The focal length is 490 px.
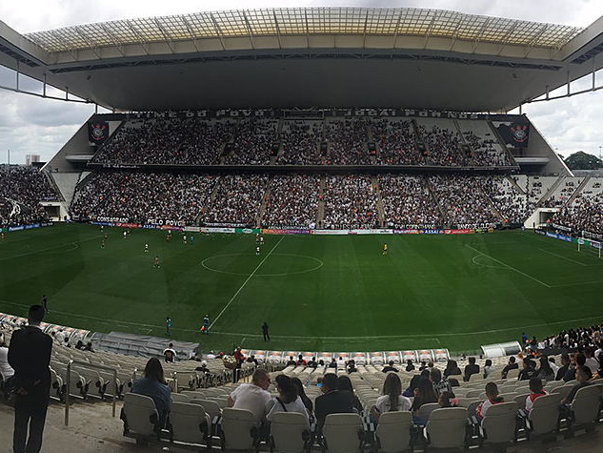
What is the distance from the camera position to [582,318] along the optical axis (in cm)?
2093

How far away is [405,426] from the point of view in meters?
5.24

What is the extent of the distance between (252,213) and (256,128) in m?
18.3

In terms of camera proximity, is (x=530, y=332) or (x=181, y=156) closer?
(x=530, y=332)

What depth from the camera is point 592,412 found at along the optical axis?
5828 millimetres

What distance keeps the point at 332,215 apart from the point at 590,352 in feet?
138

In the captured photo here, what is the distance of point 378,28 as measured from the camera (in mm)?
42835

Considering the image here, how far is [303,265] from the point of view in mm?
32894

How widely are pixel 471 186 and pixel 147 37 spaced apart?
39048mm

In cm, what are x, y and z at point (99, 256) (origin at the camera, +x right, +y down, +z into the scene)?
(-1420, 211, 3556)

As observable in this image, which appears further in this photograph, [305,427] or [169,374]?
[169,374]

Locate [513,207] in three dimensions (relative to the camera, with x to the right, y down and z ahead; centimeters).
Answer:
(2437, -219, 5415)

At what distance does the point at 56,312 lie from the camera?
22.7 m

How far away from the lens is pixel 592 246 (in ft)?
123

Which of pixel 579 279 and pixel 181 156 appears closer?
pixel 579 279

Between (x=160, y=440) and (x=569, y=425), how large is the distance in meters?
4.99

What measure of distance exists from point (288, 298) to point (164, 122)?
53637 millimetres

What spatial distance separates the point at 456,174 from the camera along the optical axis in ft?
203

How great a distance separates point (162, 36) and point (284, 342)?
3707 centimetres

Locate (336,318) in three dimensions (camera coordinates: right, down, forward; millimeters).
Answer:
(1626, 4126, 21798)

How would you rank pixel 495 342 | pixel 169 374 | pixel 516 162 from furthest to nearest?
1. pixel 516 162
2. pixel 495 342
3. pixel 169 374

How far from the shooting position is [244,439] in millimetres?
5426

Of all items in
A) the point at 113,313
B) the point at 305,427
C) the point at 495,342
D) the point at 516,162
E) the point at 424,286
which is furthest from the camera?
the point at 516,162
